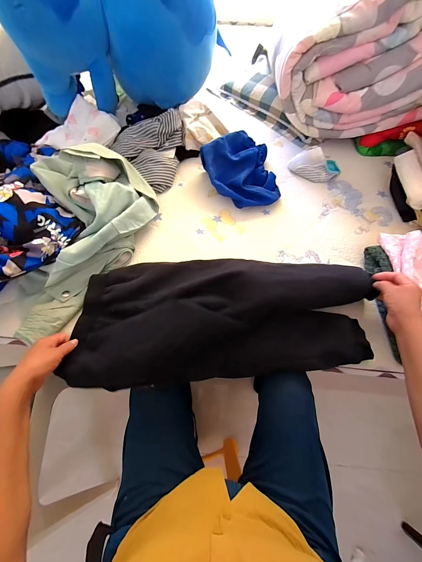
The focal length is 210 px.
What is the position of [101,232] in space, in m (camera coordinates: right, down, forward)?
(-0.253, -0.113, 0.490)

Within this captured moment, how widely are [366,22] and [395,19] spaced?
72 mm

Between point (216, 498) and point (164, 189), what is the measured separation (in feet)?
2.41

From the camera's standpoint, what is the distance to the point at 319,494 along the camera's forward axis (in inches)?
15.06

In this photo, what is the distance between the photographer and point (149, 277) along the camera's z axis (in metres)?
0.49

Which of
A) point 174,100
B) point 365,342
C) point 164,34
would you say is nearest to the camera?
point 365,342

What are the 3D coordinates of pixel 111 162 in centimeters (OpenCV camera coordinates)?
(-26.1, -31.1, 55.9)

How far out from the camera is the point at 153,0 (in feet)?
1.75

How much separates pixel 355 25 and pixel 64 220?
3.005 ft

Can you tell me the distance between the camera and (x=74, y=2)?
0.50 m

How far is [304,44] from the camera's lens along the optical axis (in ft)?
1.96

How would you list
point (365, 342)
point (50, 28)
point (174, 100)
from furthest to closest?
point (174, 100) > point (50, 28) > point (365, 342)

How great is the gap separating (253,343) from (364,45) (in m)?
0.88

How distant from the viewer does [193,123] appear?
699mm

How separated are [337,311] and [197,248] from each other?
389 mm

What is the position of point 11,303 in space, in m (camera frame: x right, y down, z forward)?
(-0.466, 0.052, 0.496)

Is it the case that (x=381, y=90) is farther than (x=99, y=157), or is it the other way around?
(x=381, y=90)

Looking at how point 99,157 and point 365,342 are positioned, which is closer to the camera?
point 365,342

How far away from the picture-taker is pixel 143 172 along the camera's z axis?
0.65 metres

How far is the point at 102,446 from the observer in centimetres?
82.9

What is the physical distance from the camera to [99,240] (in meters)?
0.49

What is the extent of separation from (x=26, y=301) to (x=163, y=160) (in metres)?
0.54

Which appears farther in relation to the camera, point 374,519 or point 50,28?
point 374,519
